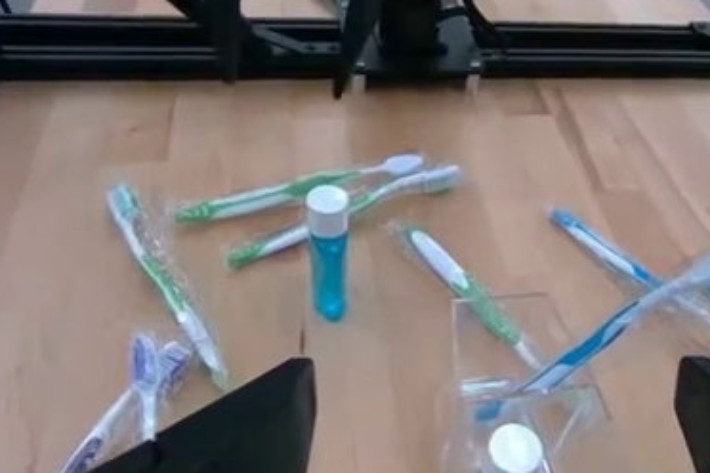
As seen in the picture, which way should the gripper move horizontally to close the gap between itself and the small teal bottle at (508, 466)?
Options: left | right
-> right
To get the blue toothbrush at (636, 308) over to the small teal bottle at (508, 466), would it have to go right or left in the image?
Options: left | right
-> left
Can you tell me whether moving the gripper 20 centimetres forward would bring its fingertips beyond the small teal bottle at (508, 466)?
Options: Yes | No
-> Yes
